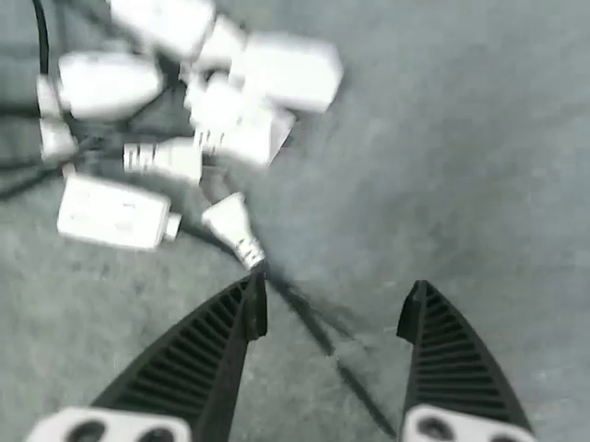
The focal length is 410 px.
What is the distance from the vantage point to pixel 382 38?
0.258 meters

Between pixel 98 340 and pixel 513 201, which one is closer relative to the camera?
pixel 98 340

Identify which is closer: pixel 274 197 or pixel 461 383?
pixel 461 383

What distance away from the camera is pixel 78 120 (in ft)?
0.766

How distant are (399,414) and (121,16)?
27.8 cm

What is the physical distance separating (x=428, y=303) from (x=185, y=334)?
0.063 meters

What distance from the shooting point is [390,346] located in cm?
25.0

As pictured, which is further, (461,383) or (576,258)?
(576,258)

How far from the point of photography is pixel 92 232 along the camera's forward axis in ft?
0.696

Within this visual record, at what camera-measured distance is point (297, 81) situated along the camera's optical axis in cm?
22.3

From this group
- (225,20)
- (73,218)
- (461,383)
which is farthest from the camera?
(225,20)

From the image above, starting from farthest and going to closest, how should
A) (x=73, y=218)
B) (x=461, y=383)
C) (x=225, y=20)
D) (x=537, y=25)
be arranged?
(x=537, y=25) → (x=225, y=20) → (x=73, y=218) → (x=461, y=383)

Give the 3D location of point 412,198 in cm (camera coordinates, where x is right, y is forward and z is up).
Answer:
(6.7, 25.4, 1.4)

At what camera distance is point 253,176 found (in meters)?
0.244

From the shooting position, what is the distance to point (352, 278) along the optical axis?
24.8 cm

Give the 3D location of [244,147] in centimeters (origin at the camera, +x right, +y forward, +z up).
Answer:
(-3.2, 22.3, 4.0)

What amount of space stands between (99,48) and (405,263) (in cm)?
21.8

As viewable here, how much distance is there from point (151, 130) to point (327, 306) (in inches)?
5.67

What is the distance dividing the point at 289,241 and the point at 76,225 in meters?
0.113

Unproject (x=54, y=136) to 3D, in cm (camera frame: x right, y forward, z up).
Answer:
(-13.4, 22.6, 4.6)

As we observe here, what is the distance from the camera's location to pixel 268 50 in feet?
0.795

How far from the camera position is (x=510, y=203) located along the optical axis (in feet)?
0.858
